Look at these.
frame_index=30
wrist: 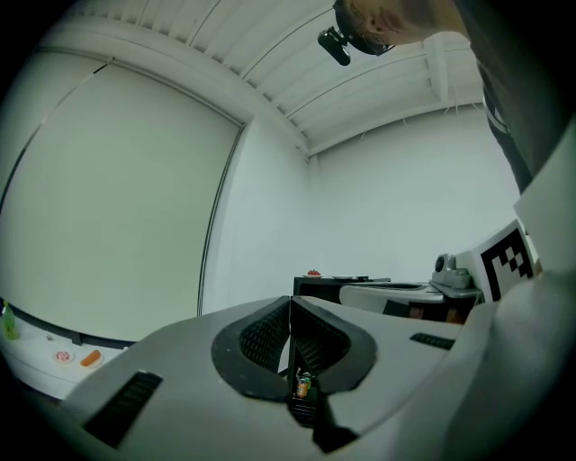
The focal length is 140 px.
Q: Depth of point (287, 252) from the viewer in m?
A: 1.25 m
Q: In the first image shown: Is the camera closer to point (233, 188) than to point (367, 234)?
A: yes
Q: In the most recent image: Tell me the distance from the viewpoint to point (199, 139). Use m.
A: 0.92 m
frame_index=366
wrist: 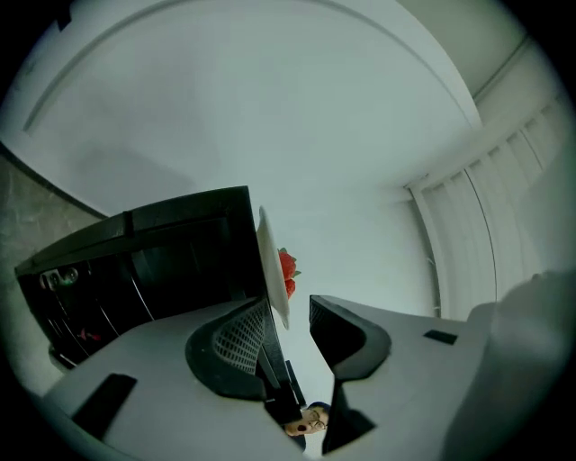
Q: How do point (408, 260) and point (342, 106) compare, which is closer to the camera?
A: point (342, 106)
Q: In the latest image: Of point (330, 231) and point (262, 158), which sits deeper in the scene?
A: point (330, 231)
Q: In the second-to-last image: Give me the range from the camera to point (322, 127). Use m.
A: 1.55 m
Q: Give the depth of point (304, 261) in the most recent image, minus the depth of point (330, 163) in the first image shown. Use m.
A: -0.78 m
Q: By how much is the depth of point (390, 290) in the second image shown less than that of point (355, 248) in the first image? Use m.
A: 0.33 m
